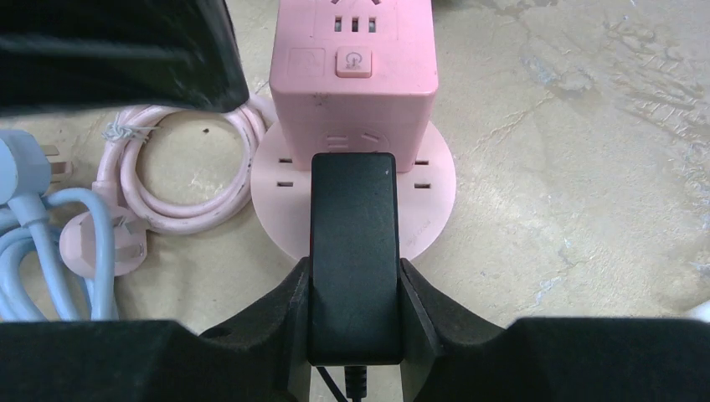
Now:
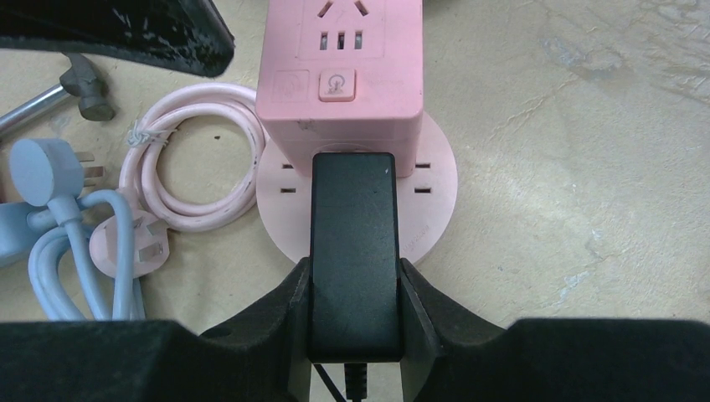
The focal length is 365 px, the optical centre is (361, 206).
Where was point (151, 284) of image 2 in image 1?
[125, 287]
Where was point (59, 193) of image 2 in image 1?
[23, 191]
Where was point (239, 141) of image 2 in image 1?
[224, 141]
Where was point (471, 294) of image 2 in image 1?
[456, 298]
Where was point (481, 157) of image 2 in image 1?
[466, 167]
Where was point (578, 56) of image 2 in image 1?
[555, 76]
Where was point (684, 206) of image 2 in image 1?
[641, 218]
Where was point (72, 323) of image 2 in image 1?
on the gripper
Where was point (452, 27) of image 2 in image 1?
[440, 39]
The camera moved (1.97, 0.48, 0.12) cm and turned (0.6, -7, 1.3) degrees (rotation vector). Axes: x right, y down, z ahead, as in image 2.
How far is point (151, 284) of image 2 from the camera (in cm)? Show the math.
In image 1: (125, 287)
Lens distortion: small
Corrected for the turn = (125, 287) rotated by (-0.6, 7, -1.3) degrees = (185, 290)
Parallax in x = 185 − 151 = 34 px
Pixels from centre = 185 − 361 = -176 px
Depth = (focal length × move right − pixels from centre × move ahead) ÷ parallax = (365 × 1.97 − (-176) × 0.12) ÷ 34 = (719.05 − (-21.12)) ÷ 34 = 740.17 ÷ 34 = 21.8 cm
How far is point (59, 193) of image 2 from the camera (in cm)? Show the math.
In image 1: (23, 191)
Lens distortion: small
Corrected for the turn = (23, 191) rotated by (-0.6, 7, -1.3) degrees = (98, 203)
Parallax in x = 98 − 59 = 39 px
Pixels from centre = 98 − 361 = -263 px
Depth = (focal length × move right − pixels from centre × move ahead) ÷ parallax = (365 × 1.97 − (-263) × 0.12) ÷ 39 = (719.05 − (-31.56)) ÷ 39 = 750.61 ÷ 39 = 19.2 cm
